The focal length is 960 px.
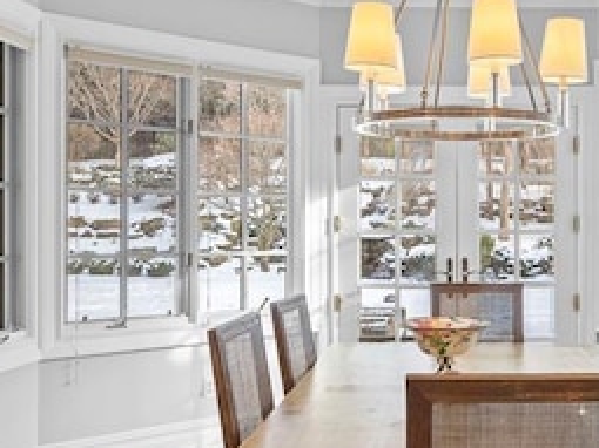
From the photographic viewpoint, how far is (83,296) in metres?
4.99

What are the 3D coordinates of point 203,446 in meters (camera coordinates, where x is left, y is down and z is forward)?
(0.50, 1.20, 5.31)

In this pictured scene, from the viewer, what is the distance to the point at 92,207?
499cm

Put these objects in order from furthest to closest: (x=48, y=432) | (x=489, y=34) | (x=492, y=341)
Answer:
(x=48, y=432)
(x=492, y=341)
(x=489, y=34)

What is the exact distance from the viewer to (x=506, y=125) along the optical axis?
293 centimetres

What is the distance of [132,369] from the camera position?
507 cm

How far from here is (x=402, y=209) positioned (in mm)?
5598

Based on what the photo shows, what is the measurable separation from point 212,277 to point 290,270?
1.52ft

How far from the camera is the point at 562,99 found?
287cm

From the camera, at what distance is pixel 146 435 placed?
5119mm

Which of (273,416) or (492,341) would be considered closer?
(273,416)

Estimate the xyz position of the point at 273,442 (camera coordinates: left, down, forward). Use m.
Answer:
(0.05, 0.50, 2.22)

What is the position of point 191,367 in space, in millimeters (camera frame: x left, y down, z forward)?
(555, 763, 5265)

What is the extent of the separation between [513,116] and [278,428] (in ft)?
3.50

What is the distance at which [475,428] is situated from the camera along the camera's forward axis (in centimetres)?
158

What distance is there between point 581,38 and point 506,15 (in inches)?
20.9

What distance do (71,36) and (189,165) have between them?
2.80ft

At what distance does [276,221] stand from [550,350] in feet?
7.65

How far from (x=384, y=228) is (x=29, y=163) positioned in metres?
1.97

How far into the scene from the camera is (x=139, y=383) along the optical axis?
5.09m

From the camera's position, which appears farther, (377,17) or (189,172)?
(189,172)

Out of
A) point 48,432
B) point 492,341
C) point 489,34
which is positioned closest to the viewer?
point 489,34

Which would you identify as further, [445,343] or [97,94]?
[97,94]
